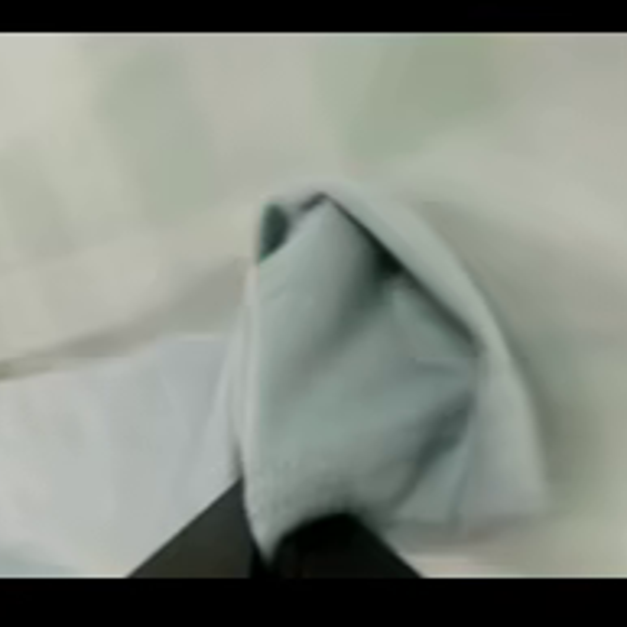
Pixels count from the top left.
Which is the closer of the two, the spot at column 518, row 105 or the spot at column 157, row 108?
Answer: the spot at column 518, row 105
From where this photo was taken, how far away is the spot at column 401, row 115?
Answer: 0.164 m
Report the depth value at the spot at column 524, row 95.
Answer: 0.143 m
